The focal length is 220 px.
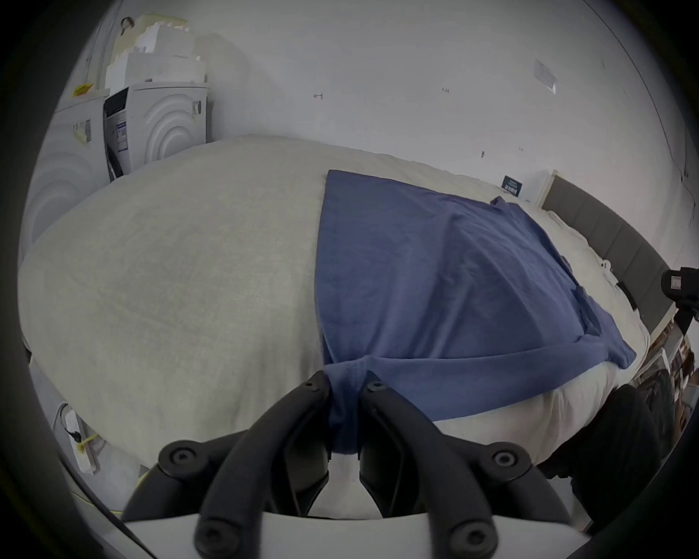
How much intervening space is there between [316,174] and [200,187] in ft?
0.756

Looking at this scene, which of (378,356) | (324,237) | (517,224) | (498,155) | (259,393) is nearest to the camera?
(259,393)

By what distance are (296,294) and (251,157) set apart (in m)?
0.510

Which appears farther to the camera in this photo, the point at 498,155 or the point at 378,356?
the point at 498,155

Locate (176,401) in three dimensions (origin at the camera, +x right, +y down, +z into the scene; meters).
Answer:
(-0.106, 0.076, 0.090)

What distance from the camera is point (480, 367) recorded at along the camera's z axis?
0.448 feet

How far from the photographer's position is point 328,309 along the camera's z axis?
16.3 cm

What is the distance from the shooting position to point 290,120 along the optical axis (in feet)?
2.989

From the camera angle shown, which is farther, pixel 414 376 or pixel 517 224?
pixel 517 224

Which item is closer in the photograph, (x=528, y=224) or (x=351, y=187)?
(x=351, y=187)

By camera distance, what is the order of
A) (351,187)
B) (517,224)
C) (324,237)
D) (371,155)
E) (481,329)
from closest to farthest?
(481,329) → (324,237) → (351,187) → (517,224) → (371,155)

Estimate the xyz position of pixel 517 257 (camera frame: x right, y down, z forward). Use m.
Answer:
(0.281, -0.037, 0.289)

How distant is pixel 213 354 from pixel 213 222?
0.593 ft

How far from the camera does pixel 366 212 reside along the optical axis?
11.74 inches

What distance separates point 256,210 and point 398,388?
10.46 inches

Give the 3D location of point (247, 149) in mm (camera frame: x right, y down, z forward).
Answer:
(-327, -420, 560)

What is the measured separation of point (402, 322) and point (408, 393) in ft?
0.193

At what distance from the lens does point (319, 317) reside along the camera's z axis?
0.157 metres

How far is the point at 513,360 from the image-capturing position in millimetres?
142

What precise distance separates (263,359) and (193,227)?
0.199m

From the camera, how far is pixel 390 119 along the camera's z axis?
0.909m

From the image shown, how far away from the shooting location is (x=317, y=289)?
0.580ft

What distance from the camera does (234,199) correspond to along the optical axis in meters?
0.278
